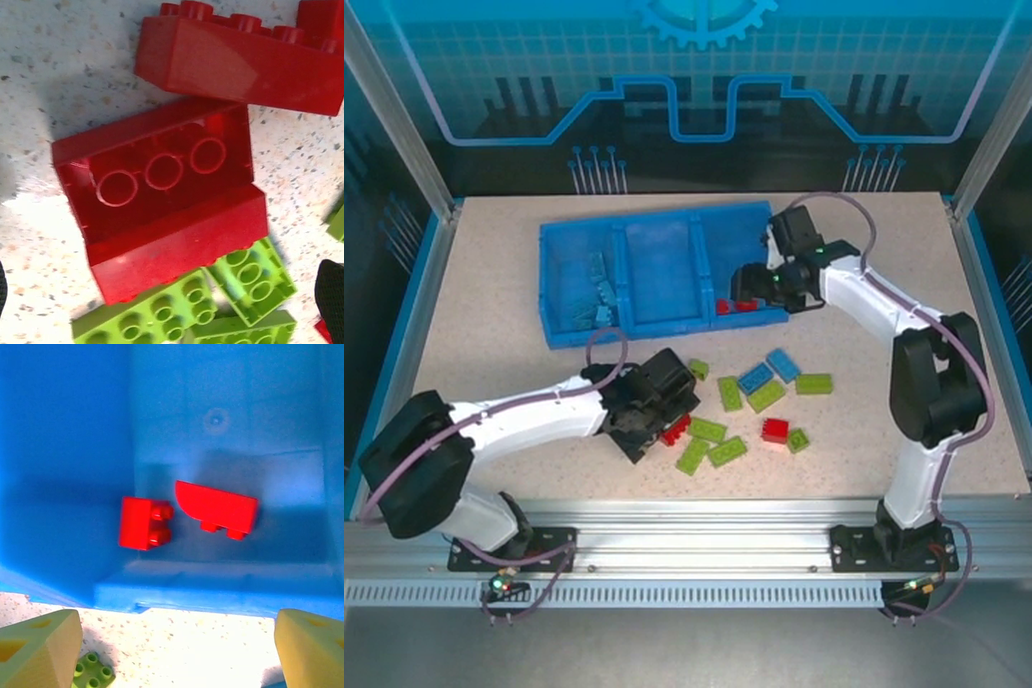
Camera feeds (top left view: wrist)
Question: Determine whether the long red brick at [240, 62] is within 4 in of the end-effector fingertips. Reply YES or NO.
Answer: YES

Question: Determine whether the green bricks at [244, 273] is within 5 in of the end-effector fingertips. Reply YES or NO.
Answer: YES

